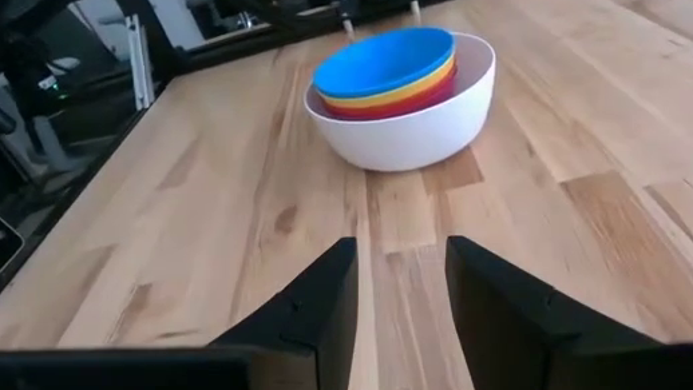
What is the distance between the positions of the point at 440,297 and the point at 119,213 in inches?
13.26

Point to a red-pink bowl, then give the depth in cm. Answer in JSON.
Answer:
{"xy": [373, 112], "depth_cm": 32.6}

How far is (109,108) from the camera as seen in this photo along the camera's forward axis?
80.4 centimetres

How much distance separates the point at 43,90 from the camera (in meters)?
0.81

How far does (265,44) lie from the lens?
0.72 metres

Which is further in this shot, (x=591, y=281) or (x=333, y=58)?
(x=333, y=58)

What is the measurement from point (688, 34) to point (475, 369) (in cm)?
46.3

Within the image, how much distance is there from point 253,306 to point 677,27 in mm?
466

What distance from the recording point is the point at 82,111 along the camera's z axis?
816 millimetres

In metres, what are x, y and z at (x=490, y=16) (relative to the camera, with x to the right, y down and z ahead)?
(0.191, -0.236, 0.556)

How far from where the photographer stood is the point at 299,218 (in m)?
0.34

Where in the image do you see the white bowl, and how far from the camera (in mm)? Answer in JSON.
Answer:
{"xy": [414, 124], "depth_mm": 301}

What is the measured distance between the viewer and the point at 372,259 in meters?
0.29

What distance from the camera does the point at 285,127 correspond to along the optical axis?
475 millimetres

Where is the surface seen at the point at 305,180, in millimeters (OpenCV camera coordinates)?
(-35, -13, 381)

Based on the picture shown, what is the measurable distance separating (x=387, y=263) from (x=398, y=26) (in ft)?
1.53

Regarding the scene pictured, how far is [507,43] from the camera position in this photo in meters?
0.48

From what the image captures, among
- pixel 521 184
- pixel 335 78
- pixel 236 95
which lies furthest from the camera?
pixel 236 95

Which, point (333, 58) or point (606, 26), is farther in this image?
point (606, 26)
